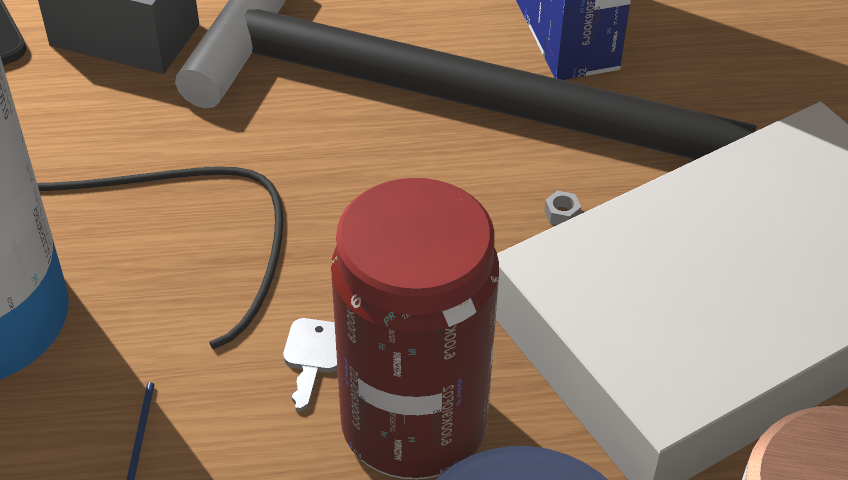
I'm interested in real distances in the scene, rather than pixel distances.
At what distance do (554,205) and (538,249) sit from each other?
7.4cm

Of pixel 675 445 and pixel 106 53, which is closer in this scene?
pixel 675 445

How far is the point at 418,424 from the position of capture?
22.14 inches

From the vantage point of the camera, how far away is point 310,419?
0.62 metres

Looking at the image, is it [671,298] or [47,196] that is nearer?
[671,298]

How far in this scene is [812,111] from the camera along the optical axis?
70.0cm

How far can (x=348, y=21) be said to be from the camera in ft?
2.64

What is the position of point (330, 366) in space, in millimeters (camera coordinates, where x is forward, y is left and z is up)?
(636, 43, -58)

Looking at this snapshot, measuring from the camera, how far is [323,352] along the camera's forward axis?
64.1 centimetres

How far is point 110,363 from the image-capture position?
2.102 feet

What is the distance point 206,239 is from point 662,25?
0.30 metres

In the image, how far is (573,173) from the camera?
0.72 m

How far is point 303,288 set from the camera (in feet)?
2.20

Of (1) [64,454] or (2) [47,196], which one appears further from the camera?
(2) [47,196]

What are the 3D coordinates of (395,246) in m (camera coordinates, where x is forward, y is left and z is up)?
(0.518, 0.011, -0.002)

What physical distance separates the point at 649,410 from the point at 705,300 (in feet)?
0.22

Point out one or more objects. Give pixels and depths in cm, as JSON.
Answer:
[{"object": "jar", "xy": [414, 325], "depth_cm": 51.6}]

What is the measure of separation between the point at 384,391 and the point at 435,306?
5.6 cm
